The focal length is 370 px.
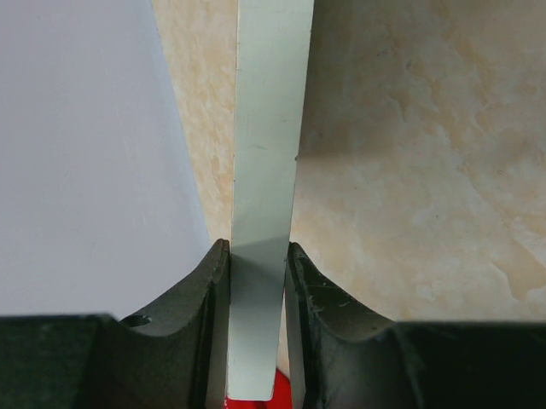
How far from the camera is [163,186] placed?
0.61 metres

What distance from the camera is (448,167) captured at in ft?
0.90

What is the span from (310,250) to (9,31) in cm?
51.0

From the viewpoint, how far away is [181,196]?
2.057 feet

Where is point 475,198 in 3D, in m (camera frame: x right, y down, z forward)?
(0.143, -0.004, 0.265)

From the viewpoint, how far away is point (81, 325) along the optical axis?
3.3 cm

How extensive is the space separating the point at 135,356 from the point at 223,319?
0.07m

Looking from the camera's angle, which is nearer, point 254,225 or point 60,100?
point 254,225

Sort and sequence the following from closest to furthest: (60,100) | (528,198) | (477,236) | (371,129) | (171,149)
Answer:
(528,198) → (477,236) → (371,129) → (60,100) → (171,149)

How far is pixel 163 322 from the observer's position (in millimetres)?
71

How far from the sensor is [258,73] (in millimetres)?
111

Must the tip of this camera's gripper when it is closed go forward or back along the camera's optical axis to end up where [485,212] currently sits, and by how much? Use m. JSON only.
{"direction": "forward", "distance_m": 0.112}

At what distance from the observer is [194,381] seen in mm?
67

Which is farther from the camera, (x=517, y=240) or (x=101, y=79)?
(x=101, y=79)

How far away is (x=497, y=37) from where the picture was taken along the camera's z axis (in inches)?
9.12

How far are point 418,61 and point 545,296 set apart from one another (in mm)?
182

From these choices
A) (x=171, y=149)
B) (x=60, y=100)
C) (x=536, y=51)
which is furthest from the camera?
(x=171, y=149)

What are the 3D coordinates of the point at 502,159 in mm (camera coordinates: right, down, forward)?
(151, -29, 246)

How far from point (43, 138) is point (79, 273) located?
20.3cm

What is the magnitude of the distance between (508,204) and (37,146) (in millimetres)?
561

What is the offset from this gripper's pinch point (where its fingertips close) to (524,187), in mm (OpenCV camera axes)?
(166, -30, 90)

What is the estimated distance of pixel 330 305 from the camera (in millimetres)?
85

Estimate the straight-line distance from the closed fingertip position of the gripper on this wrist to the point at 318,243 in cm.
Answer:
26.5

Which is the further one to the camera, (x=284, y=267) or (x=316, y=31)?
(x=316, y=31)

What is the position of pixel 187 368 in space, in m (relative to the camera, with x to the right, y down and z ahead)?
(-0.014, 0.027, 0.060)

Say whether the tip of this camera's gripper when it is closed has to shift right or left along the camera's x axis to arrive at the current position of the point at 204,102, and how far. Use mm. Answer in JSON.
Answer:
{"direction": "left", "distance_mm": 95}

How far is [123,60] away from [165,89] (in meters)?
0.08
